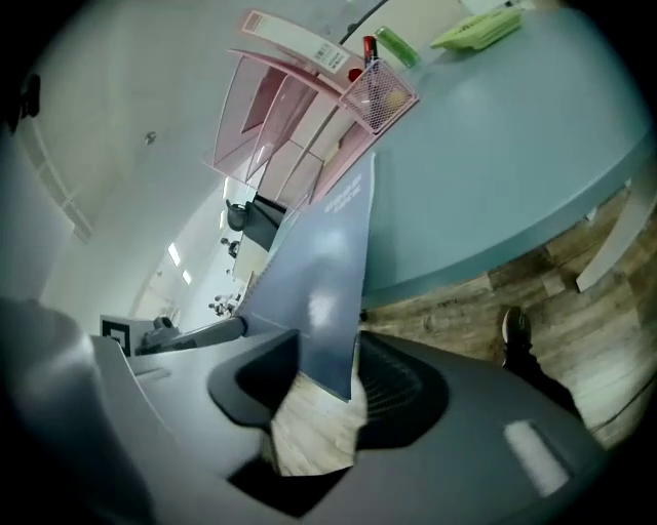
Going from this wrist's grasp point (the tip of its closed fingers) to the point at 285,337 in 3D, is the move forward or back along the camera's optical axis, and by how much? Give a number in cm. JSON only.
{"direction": "back", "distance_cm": 2.5}

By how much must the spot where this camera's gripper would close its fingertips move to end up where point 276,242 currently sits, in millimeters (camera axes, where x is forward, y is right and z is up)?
(582, -242, 117)

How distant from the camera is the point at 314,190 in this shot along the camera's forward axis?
42.9cm

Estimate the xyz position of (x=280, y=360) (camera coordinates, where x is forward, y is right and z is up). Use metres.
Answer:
(0.070, -0.026, -0.055)

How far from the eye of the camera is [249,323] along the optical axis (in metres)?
0.17

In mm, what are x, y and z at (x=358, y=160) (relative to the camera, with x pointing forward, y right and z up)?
(234, 47, 161)

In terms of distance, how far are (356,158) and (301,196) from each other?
38.7cm

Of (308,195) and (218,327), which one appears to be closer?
(218,327)

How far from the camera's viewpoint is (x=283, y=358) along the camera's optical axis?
0.238 ft

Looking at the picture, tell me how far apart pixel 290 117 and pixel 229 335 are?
0.43 meters

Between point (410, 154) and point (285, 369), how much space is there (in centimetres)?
20.2

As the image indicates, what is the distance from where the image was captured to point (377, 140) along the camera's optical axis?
0.668 ft

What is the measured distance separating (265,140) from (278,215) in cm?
84.1

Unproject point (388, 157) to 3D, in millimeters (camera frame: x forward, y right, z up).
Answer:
(159, 69, 118)

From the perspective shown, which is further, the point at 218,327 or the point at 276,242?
the point at 276,242

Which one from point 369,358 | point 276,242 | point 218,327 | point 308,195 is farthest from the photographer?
point 276,242

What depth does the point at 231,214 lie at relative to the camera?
3.119ft

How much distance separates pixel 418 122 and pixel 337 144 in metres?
0.40

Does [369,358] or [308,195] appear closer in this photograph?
[369,358]

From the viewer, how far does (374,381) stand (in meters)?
0.07

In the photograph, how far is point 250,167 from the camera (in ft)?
0.88

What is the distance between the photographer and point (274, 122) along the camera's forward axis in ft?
0.72

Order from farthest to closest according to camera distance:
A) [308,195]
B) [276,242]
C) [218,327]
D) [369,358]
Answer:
[276,242], [308,195], [218,327], [369,358]

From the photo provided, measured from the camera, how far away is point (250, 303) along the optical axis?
0.589ft

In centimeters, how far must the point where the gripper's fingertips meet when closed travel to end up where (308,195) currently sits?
45.3

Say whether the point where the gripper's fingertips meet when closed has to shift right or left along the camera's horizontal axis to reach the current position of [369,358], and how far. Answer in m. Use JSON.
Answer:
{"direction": "right", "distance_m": 0.028}

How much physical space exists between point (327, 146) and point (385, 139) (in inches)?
15.24
